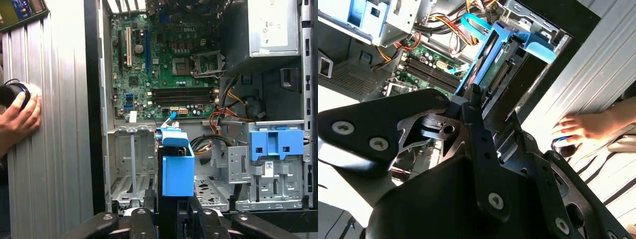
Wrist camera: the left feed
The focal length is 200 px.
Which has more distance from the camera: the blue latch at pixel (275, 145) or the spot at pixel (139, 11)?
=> the spot at pixel (139, 11)
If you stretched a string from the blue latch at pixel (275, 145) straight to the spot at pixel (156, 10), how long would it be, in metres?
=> about 0.354 metres
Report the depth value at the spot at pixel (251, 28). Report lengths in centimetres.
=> about 31.1 centimetres
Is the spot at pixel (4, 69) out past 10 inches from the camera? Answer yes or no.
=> yes
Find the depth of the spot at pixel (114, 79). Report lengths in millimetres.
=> about 452 millimetres
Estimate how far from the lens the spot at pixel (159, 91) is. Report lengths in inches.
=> about 17.7 inches
